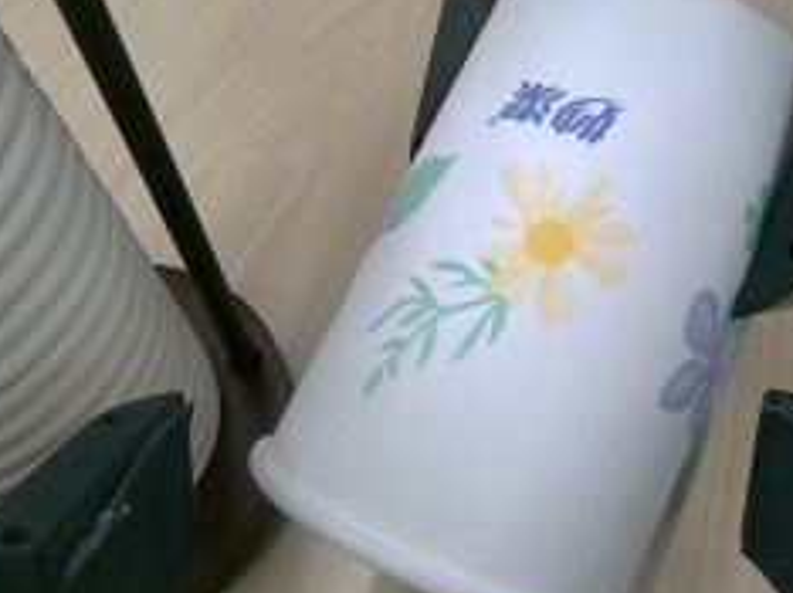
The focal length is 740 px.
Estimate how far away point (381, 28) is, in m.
0.278
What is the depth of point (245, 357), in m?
0.177
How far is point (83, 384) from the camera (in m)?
0.126
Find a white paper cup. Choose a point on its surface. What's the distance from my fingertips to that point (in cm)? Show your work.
Where the fingertips would meet: pixel (459, 435), depth ~ 11.4 cm
White paper cup: pixel (482, 442), depth ~ 8.8 cm
Ahead = object depth - fingertip depth = 8.8 - 11.4 = -2.6 cm
Right of the fingertips ~ 0.1 cm
Down from the fingertips ~ -0.1 cm
Distance = sqrt(ahead**2 + right**2 + down**2) = sqrt((-2.6)**2 + 0.1**2 + (-0.1)**2) = 2.6 cm
